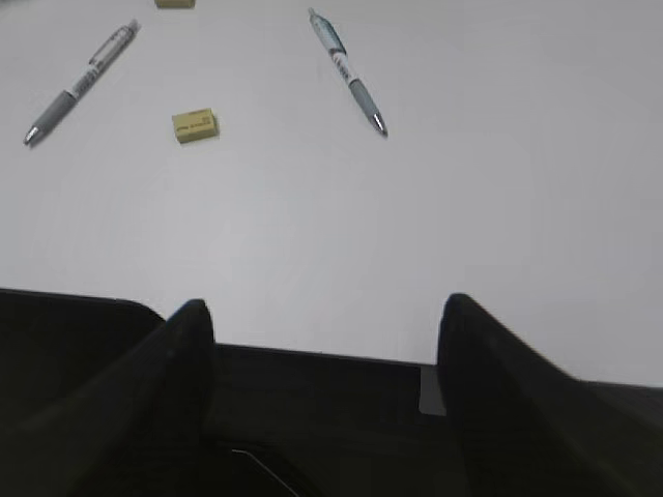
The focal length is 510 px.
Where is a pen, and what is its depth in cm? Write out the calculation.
Pixel: (67, 98)
Endpoints: (27, 144), (136, 21)
Size in the image = sqrt((136 - 27)^2 + (144 - 21)^2) = 164 px
True size: about 14.5 cm
Distance = focal length * true size / size in the image = 510 * 14.5 / 164 = 45.1 cm
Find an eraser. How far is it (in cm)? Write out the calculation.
Pixel: (197, 124)
Endpoints: (175, 129), (216, 121)
Size in the image = sqrt((216 - 175)^2 + (129 - 121)^2) = 42 px
True size: about 3.3 cm
Distance = focal length * true size / size in the image = 510 * 3.3 / 42 = 40.1 cm
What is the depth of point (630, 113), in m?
0.412
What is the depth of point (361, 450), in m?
1.018
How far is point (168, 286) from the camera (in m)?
0.367
